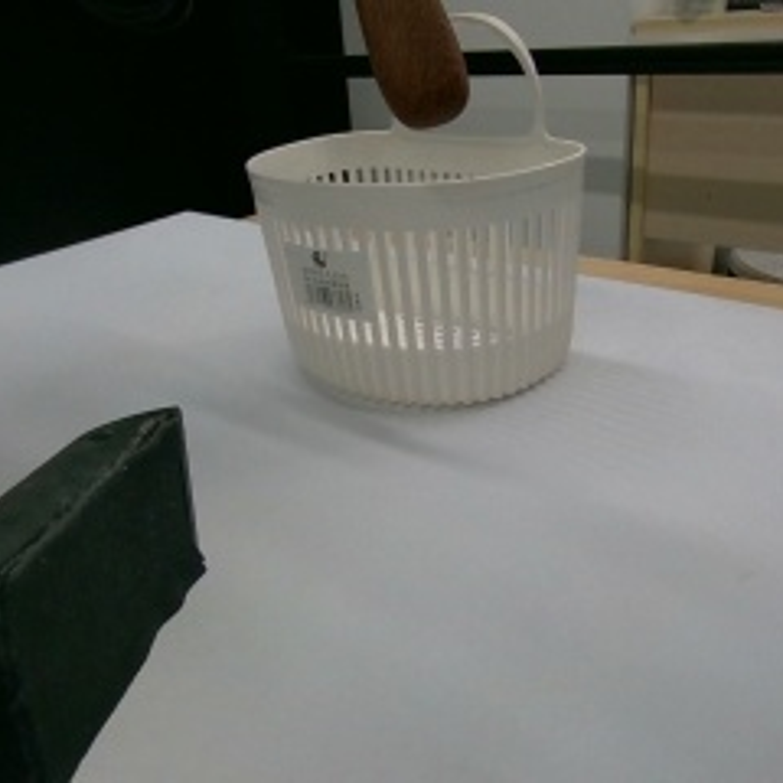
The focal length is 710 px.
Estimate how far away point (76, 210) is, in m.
1.035
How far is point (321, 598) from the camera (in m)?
0.218
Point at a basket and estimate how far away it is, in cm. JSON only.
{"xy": [419, 220], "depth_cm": 27.1}
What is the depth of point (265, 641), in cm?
20.3
